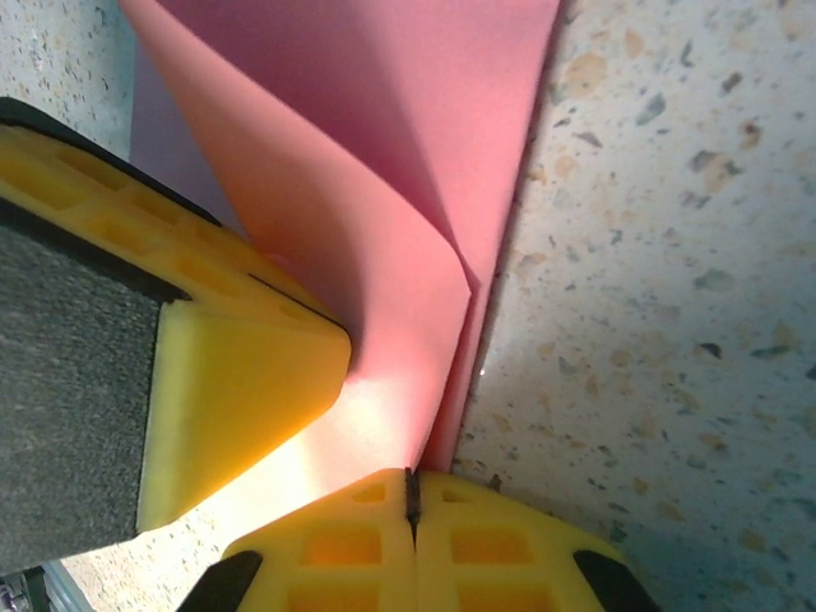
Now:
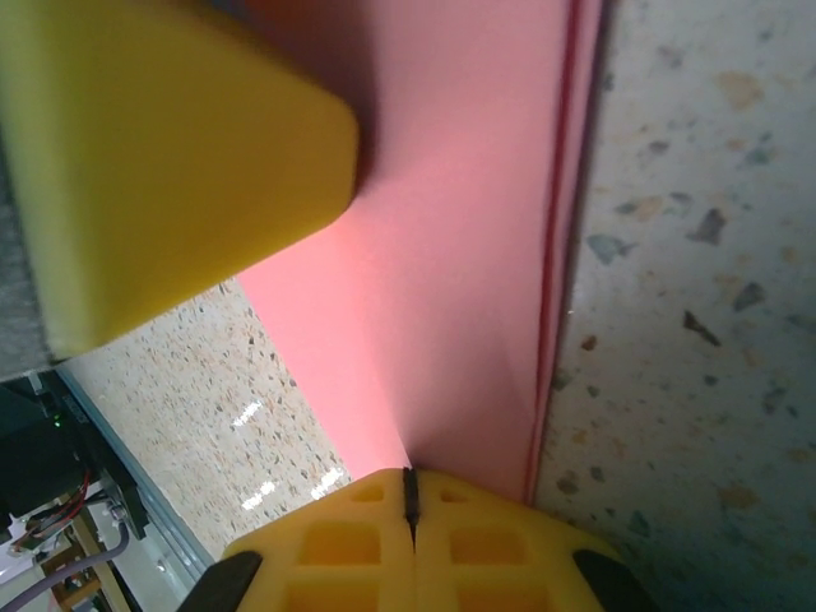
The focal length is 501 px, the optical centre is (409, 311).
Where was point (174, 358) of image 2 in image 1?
hidden
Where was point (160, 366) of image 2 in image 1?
hidden
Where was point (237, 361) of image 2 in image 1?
hidden
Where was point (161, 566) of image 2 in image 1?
out of view
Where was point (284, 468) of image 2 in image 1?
hidden
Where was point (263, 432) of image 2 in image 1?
[201, 544]
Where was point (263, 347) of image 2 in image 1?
hidden
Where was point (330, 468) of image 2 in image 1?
hidden
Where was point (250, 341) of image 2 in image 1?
hidden
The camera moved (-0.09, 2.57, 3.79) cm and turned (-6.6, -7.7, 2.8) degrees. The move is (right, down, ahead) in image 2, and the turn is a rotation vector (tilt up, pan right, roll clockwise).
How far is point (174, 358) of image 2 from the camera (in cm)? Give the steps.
Same point in image 1: hidden, so can't triangulate
Depth ≈ 17.6 cm
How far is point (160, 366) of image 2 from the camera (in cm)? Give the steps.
Same point in image 1: hidden, so can't triangulate
Depth ≈ 19.1 cm
